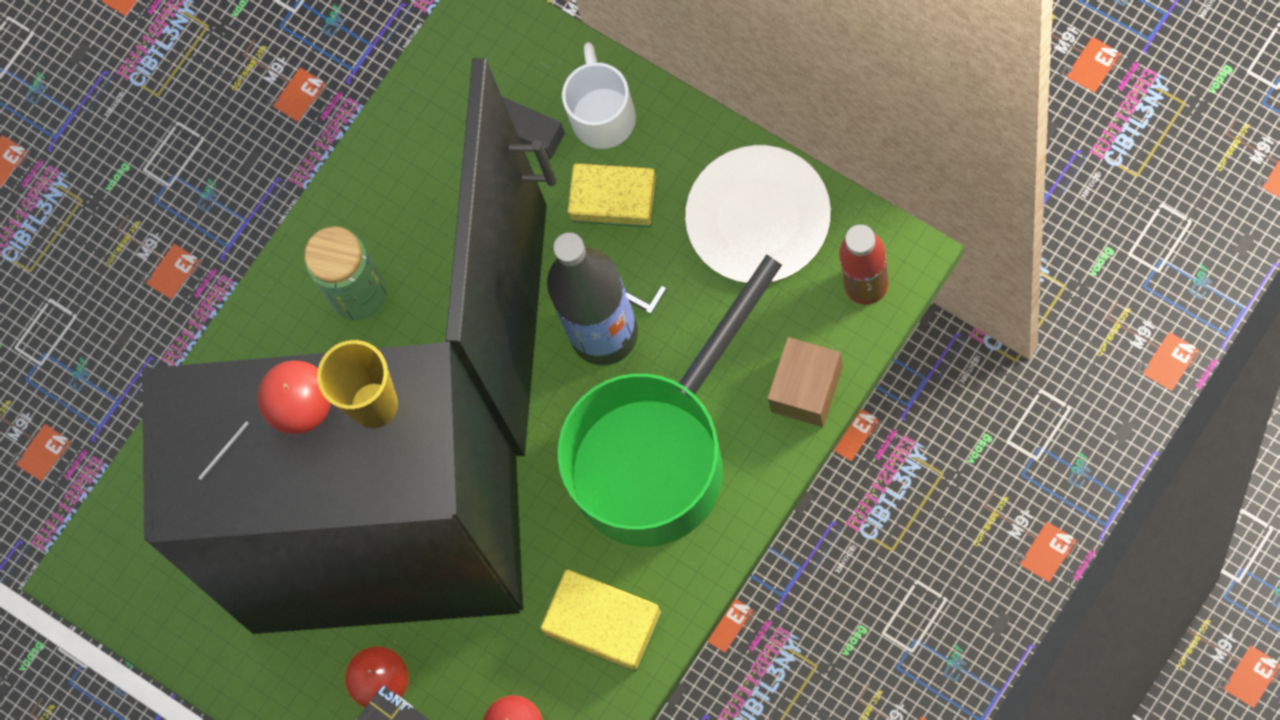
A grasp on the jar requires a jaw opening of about 0.2 ft.
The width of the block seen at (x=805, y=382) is 0.2 ft.
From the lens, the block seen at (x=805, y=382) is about 11.1 ft away.
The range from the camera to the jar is 11.1 ft.
